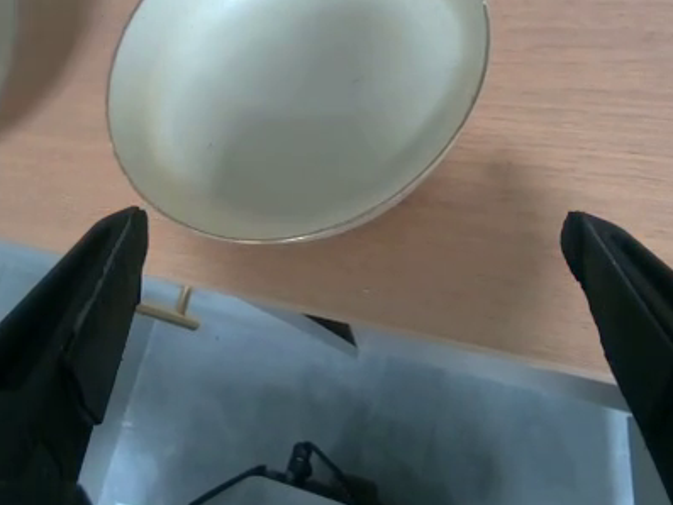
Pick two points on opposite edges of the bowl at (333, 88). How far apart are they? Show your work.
True size: about 14.0 cm
Edge pixels: (109, 88), (478, 88)
Apparent size = 478 - 109 = 369 px
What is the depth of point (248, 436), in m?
0.98
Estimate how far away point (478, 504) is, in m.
0.85
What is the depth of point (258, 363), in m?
1.01
